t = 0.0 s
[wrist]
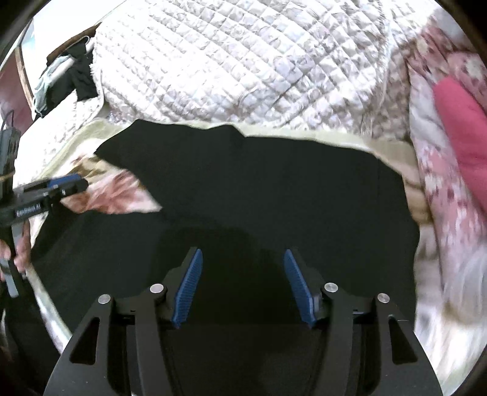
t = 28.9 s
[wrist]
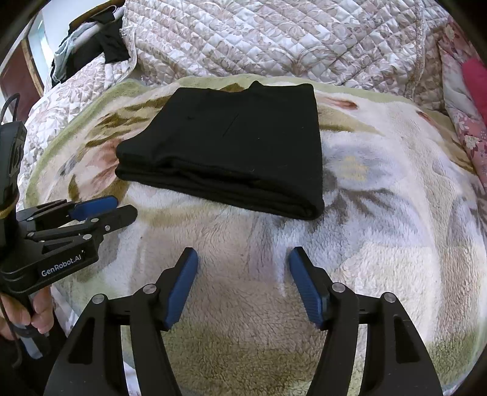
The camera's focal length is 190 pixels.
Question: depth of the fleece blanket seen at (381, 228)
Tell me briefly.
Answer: Depth: 11.1 cm.

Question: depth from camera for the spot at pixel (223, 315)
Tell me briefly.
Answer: About 9.8 cm from the camera.

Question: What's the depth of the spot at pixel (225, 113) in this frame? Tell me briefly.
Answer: 19.4 cm.

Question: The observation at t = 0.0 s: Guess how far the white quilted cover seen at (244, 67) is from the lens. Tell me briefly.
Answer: Roughly 30.4 cm from the viewpoint.

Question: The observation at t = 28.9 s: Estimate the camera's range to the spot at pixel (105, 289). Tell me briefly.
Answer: Somewhere near 11.3 cm.

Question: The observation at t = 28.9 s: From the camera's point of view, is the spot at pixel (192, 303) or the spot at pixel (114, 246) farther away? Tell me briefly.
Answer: The spot at pixel (114, 246).

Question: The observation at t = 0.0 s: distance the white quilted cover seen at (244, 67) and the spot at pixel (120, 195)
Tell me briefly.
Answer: Around 33.3 cm.

